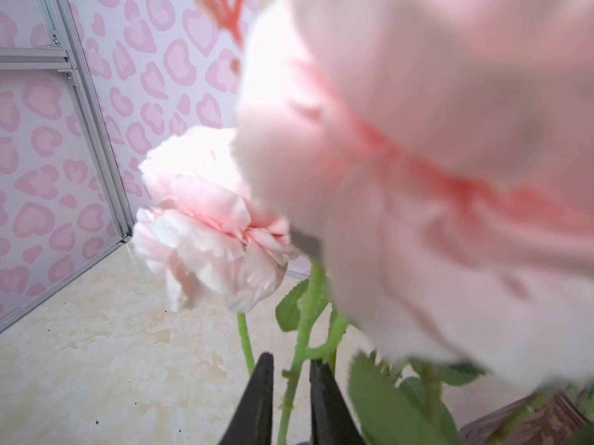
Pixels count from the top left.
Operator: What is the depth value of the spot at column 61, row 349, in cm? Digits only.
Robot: 41.3
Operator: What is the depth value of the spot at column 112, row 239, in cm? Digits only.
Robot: 69.5
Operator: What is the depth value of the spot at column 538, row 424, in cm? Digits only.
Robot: 24.2
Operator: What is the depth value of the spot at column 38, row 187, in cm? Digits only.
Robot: 50.8
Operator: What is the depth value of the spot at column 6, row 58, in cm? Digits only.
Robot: 40.8
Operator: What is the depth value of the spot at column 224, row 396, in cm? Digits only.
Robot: 37.8
